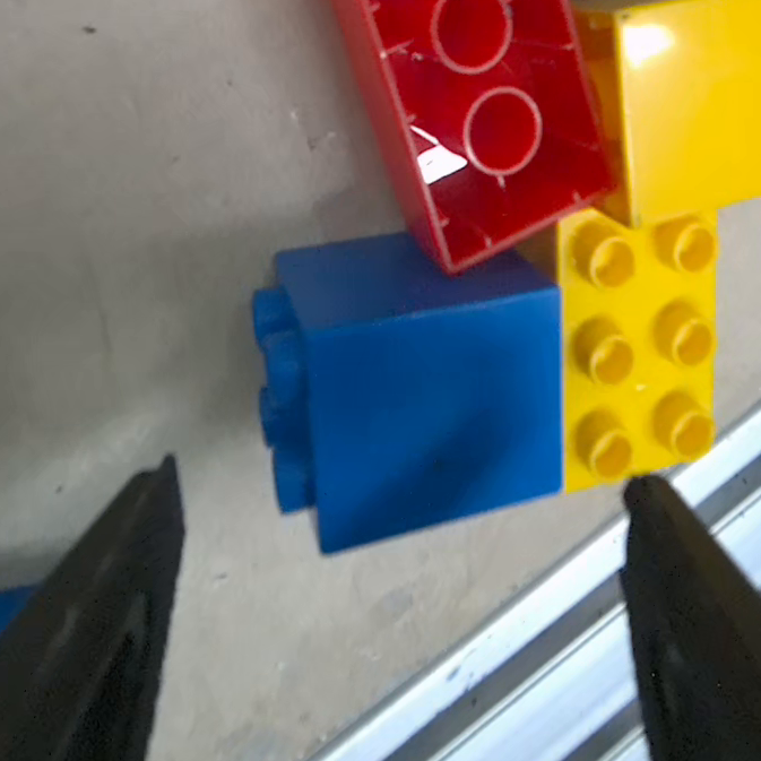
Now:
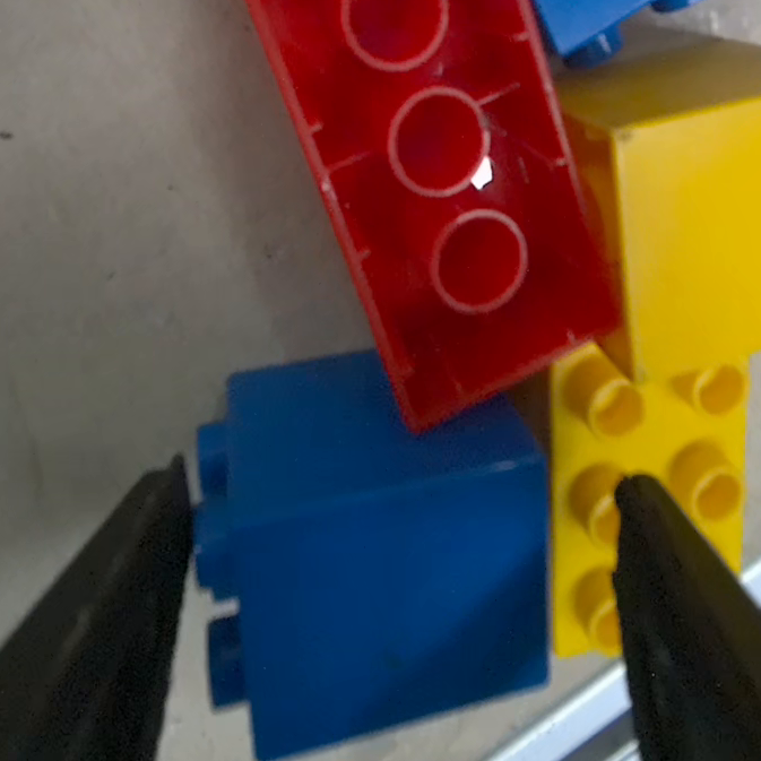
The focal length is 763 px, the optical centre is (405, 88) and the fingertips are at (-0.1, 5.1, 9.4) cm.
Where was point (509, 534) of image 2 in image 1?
[528, 359]
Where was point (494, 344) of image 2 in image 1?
[514, 204]
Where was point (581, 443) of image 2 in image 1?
[584, 296]
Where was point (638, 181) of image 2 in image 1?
[635, 56]
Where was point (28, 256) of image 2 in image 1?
[105, 139]
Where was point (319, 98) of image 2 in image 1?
out of view
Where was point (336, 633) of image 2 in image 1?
[390, 438]
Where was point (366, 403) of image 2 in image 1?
[400, 266]
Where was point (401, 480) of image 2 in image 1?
[444, 305]
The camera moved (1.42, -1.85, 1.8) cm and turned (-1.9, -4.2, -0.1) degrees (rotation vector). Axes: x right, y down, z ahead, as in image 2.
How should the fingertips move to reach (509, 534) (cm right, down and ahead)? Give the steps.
In image 1: (528, 359)
Lens distortion: small
Corrected for the turn = (528, 359) rotated by (1.9, 4.2, 0.1) degrees = (584, 335)
Shift in y = 335 - 534 = -199 px
Pixels from centre = 335 - 88 = 247 px
Depth = (focal length * move down - pixels from centre * move ahead) / shift = (763 * (-1.85) - 247 * 1.8) / (-199) = (-1411.55 - 444.6) / (-199) = -1856.15 / (-199) = 9.3 cm
Right of the camera ~ 1.3 cm
Down from the camera ~ 5.1 cm
Offset = (right, down, depth) - fingertips = (1.3, 5.1, 9.3) - (-0.1, 5.1, 9.4) = (1.4, 0.0, -0.1) cm
Between the fingers? yes
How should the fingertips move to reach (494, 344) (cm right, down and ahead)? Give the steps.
In image 1: (514, 204)
Lens distortion: small
Corrected for the turn = (514, 204) rotated by (1.9, 4.2, 0.1) degrees = (571, 180)
Shift in y = 180 - 344 = -164 px
Pixels from centre = 180 - 88 = 92 px
Depth = (focal length * move down - pixels from centre * move ahead) / shift = (763 * (-1.85) - 92 * 1.8) / (-164) = (-1411.55 - 165.6) / (-164) = -1577.15 / (-164) = 9.6 cm
Right of the camera ~ 1.1 cm
Down from the camera ~ 3.0 cm
Offset = (right, down, depth) - fingertips = (1.1, 3.0, 9.6) - (-0.1, 5.1, 9.4) = (1.2, -2.1, 0.2) cm
Between the fingers? maybe
